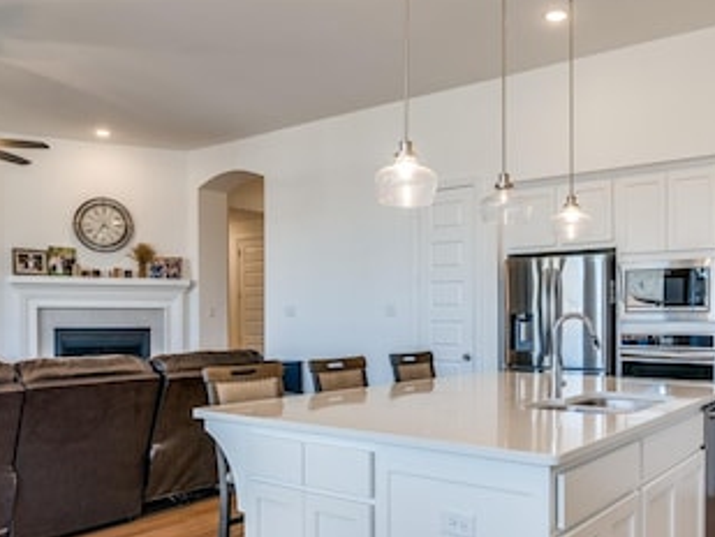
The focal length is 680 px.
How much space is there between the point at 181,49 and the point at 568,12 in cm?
271

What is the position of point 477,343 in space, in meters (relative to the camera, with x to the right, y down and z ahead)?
(1.02, 0.64, 5.60)

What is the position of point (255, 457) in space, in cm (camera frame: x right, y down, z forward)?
(-35, 67, 241)

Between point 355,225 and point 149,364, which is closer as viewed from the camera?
point 149,364

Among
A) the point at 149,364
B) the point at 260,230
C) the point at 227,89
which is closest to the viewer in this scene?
the point at 149,364

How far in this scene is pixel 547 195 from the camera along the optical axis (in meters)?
5.25

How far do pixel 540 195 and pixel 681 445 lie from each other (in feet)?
10.1

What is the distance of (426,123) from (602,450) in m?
4.56

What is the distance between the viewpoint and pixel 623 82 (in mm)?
4867

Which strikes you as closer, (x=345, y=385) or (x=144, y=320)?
(x=345, y=385)

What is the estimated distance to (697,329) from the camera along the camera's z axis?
14.3 ft

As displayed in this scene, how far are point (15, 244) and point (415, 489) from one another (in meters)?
6.67

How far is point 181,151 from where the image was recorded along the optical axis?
332 inches

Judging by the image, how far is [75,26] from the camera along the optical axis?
485cm

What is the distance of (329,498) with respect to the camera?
2184mm

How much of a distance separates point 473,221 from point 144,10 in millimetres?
2793

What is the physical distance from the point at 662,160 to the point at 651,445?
2925 mm

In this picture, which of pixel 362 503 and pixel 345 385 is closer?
pixel 362 503

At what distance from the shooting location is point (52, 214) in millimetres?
7702

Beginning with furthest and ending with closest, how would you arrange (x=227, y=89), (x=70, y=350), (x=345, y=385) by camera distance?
(x=70, y=350) > (x=227, y=89) > (x=345, y=385)

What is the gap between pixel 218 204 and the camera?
860 centimetres

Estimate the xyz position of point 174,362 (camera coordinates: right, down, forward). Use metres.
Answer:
(-1.04, 0.56, 4.08)

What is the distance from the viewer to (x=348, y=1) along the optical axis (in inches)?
171
